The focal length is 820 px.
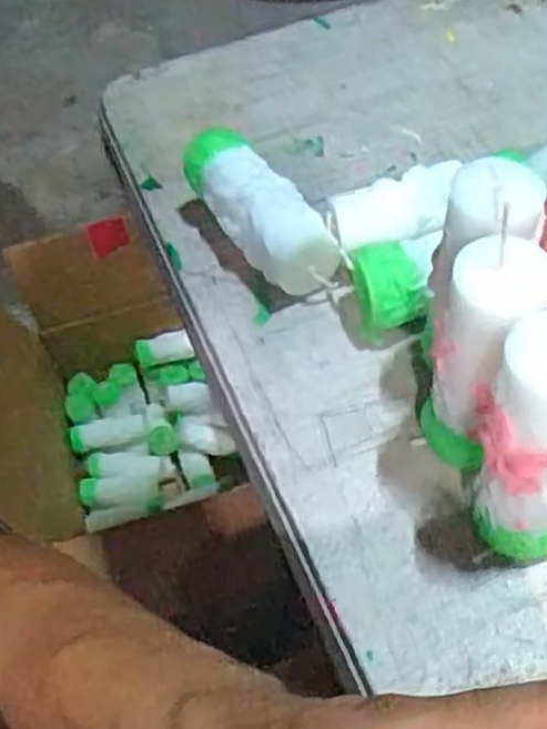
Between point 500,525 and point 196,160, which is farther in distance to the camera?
point 196,160

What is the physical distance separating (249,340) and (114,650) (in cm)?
17.9

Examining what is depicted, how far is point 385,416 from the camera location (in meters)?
0.385

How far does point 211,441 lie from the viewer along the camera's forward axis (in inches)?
48.81

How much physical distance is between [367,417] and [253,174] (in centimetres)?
14.3

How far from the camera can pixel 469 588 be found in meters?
0.326

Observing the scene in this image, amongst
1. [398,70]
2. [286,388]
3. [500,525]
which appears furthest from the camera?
[398,70]

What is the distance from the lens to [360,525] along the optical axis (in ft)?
1.149

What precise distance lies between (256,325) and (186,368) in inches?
32.97

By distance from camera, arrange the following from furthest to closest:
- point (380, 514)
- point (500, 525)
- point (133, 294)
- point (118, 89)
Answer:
point (133, 294) → point (118, 89) → point (380, 514) → point (500, 525)

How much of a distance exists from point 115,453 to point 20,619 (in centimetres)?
91.6

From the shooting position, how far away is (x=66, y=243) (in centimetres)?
121.4

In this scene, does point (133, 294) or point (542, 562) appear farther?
point (133, 294)

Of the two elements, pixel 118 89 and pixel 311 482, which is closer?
pixel 311 482

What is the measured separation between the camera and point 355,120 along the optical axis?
527 mm

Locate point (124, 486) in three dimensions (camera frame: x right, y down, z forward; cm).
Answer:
(-22.3, 18.5, 124.6)

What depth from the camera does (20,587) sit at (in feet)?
1.145

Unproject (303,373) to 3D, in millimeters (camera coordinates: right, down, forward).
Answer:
(15, 5, 405)

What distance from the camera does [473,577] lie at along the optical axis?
1.081 ft

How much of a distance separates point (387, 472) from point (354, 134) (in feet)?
0.808

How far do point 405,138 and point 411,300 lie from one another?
16.3 centimetres

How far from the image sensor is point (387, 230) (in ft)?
1.363

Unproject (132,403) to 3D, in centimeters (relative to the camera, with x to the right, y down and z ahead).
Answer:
(-21.5, 6.1, 127.7)
